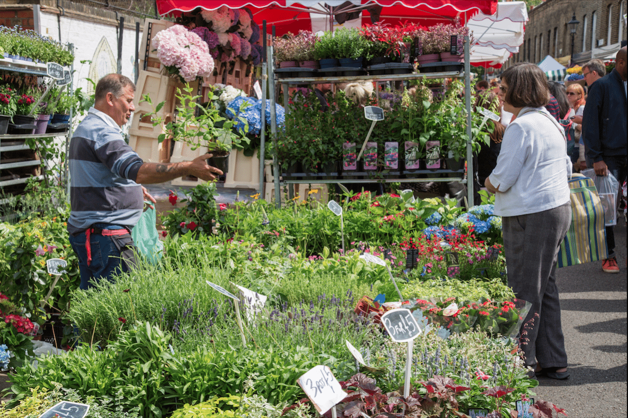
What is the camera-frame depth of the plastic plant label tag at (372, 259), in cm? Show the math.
Opposite edges: (360, 255), (385, 265)
Actual size parallel to the image plane ~ 13.8 cm
Size in the image = sqrt((385 - 360)**2 + (265 - 255)**2) = 27 px
Focal length ~ 540 px
Distance = focal length * actual size / size in the image = 540 * 13.8 / 27 = 276.0 cm
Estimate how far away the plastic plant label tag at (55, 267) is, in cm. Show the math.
Opposite edges: (46, 265), (67, 265)
Actual size parallel to the image plane ~ 11.5 cm
Size in the image = 67 - 46 = 21 px
Distance = focal length * actual size / size in the image = 540 * 11.5 / 21 = 295.7 cm
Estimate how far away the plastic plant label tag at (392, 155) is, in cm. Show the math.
Opposite edges: (391, 141), (391, 169)
Actual size parallel to the image plane ~ 24.5 cm
Size in the image = 169 - 141 = 28 px
Distance = focal length * actual size / size in the image = 540 * 24.5 / 28 = 472.5 cm
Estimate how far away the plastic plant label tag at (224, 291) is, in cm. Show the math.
Opposite edges: (206, 281), (238, 300)
Actual size parallel to the image plane ~ 14.6 cm
Size in the image = sqrt((238 - 206)**2 + (300 - 281)**2) = 37 px
Distance = focal length * actual size / size in the image = 540 * 14.6 / 37 = 213.1 cm
